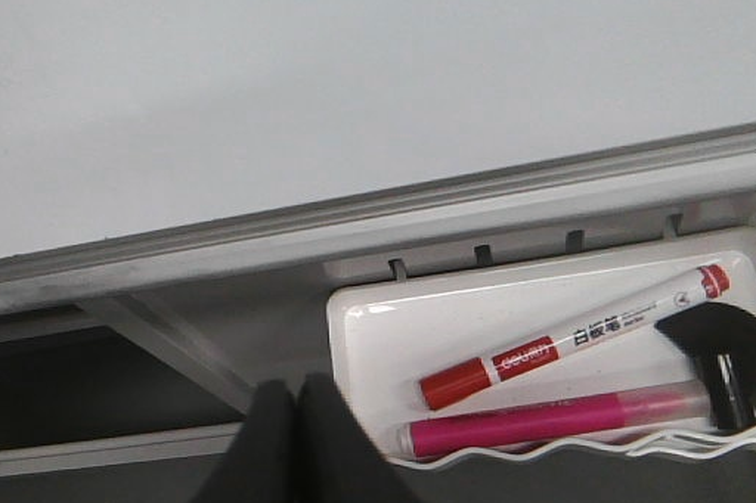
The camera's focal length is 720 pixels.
Prompt: What's the grasp width for the pink marker at 552,421? [inches] Return JSON.
Response: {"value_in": 0.6}

Prompt: Sanity check: how long is the pink marker at 552,421 really? [inches] Return JSON.
Response: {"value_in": 5.1}

Prompt: Which of these two is further from the camera: the rail, the white tray? Return JSON.
Response: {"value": "white tray"}

Prompt: Give the depth of the pink marker at 552,421 relative to the camera. [inches] Return JSON.
Response: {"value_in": 12.6}

Prompt: Estimate the distance between the camera and the red-capped marker at 575,338. [inches] Return JSON.
Response: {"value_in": 13.1}

